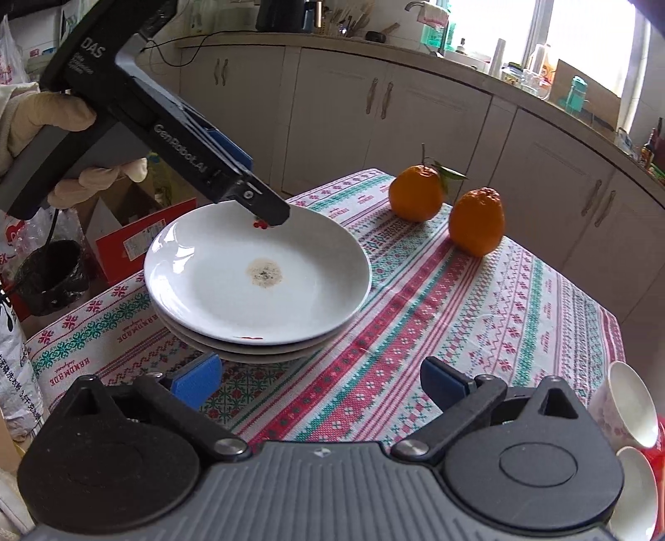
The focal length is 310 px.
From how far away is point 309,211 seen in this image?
0.306 m

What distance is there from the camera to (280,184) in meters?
1.398

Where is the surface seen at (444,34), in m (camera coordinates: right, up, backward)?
(0.528, 1.091, -0.934)

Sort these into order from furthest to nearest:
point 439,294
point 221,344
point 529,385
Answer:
point 439,294 > point 529,385 > point 221,344

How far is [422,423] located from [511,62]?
57.26 inches

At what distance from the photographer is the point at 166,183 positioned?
109.0cm

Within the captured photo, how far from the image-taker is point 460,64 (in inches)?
27.71

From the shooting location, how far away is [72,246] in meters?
0.685

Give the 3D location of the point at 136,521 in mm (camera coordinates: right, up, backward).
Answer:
(-29, -37, -32)

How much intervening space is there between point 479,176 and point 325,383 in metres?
0.958

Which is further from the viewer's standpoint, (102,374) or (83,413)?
(102,374)

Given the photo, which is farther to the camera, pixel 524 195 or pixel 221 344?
pixel 524 195

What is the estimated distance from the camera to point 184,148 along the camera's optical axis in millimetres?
124

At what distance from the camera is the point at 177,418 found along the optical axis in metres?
0.065

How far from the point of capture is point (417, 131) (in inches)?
36.81

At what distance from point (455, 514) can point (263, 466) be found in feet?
0.115

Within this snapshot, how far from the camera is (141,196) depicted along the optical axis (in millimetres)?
857

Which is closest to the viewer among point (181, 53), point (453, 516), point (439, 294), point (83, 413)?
point (453, 516)

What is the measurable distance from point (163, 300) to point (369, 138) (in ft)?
3.445

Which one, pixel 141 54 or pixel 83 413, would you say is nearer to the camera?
pixel 83 413

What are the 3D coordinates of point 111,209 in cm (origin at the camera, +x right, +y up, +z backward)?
(-70.2, 25.6, -83.3)

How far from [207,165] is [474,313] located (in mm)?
294
